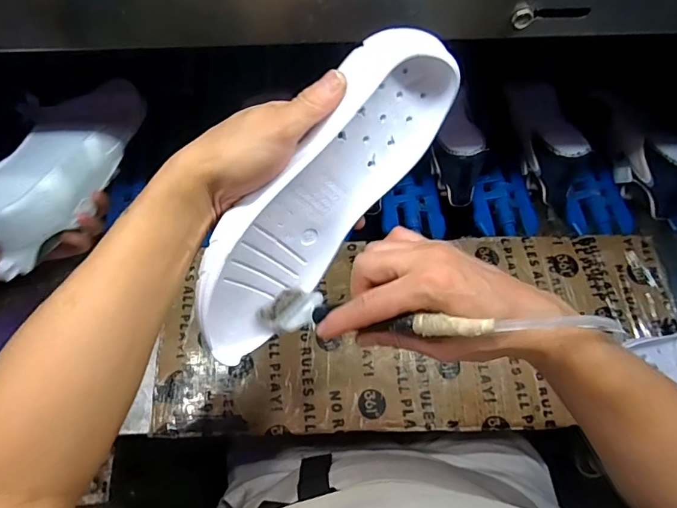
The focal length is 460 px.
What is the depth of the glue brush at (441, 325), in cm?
31.7
